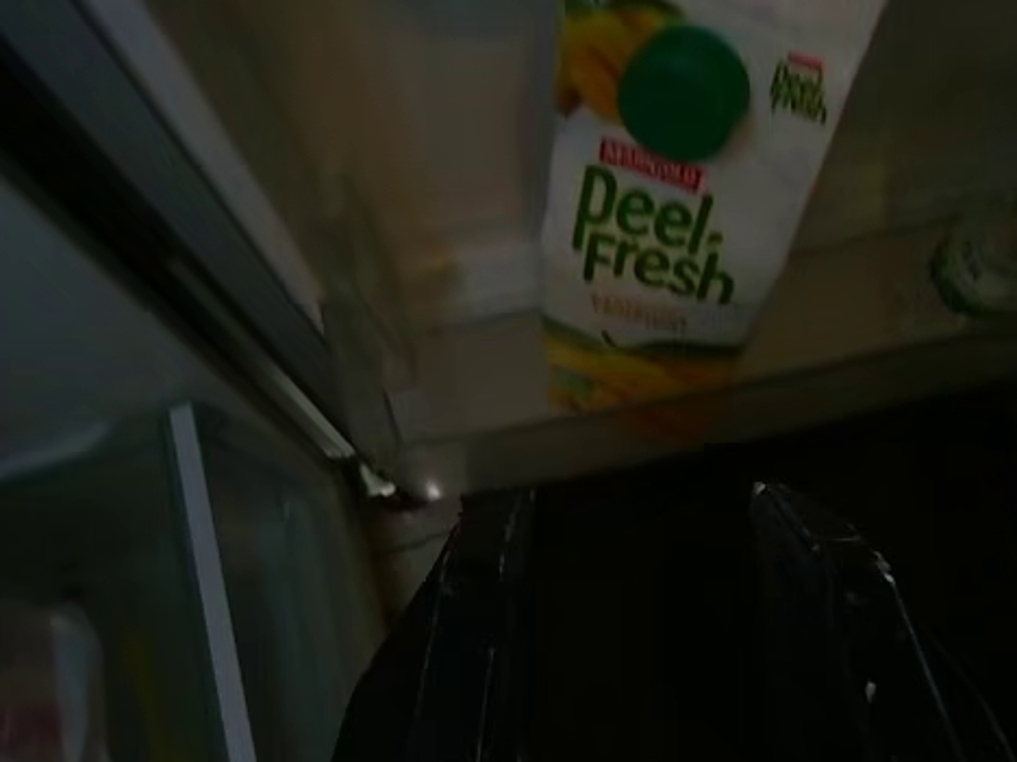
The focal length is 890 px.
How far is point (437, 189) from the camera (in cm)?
34.3
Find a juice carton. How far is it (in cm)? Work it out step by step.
Position in the image: (694, 148)
Opposite edges: (554, 141), (801, 208)
Size in pixels = √((801 - 554)² + (208 - 141)²) = 256 px
Actual size ≈ 6.9 cm
Distance from the camera = focal length · actual size / size in pixels = 890 · 6.9 / 256 = 24.0 cm
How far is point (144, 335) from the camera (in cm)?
33.9
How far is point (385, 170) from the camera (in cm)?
32.8
